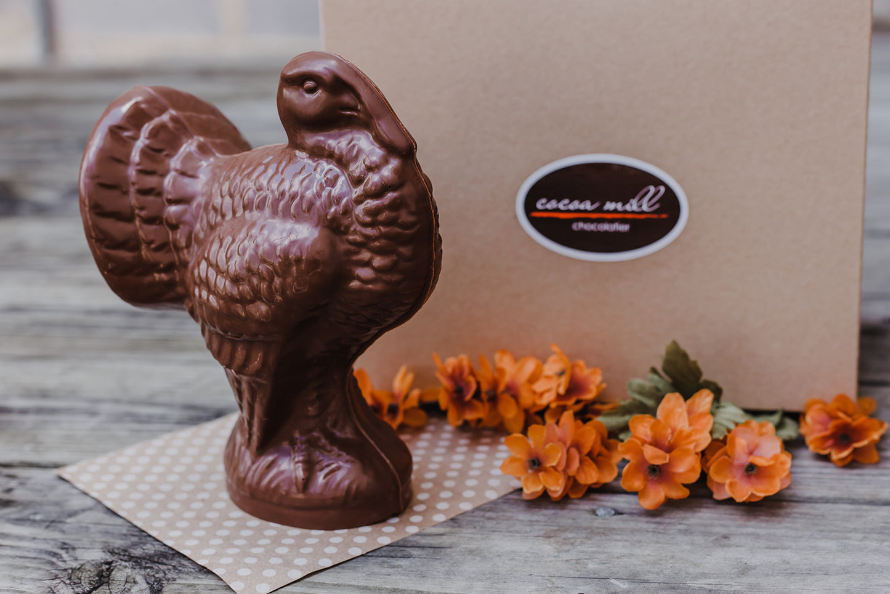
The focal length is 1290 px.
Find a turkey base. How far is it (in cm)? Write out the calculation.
Pixel: (316, 460)
Opposite edges: (229, 443), (410, 480)
Size in the image = √((410 - 229)² + (480 - 443)²) = 185 px
Real size ≈ 7.1 cm
Depth = focal length × real size / size in the image = 1290 × 7.1 / 185 = 49.5 cm
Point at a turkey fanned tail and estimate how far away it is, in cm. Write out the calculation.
Pixel: (149, 189)
Opposite edges: (128, 301), (167, 87)
Size in the image = √((167 - 128)² + (301 - 87)²) = 218 px
Real size ≈ 8.3 cm
Depth = focal length × real size / size in the image = 1290 × 8.3 / 218 = 49.1 cm
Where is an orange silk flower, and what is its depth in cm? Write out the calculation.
Pixel: (667, 448)
Opposite edges: (640, 504), (701, 390)
Size in the image = √((701 - 640)² + (504 - 390)²) = 129 px
Real size ≈ 5.1 cm
Depth = focal length × real size / size in the image = 1290 × 5.1 / 129 = 51.0 cm
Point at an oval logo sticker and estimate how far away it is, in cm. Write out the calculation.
Pixel: (602, 207)
Opposite edges: (516, 204), (687, 211)
Size in the image = √((687 - 516)² + (211 - 204)²) = 171 px
Real size ≈ 7.6 cm
Depth = focal length × real size / size in the image = 1290 × 7.6 / 171 = 57.3 cm
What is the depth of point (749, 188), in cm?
56.3
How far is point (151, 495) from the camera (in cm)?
52.4
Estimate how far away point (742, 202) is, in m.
0.56
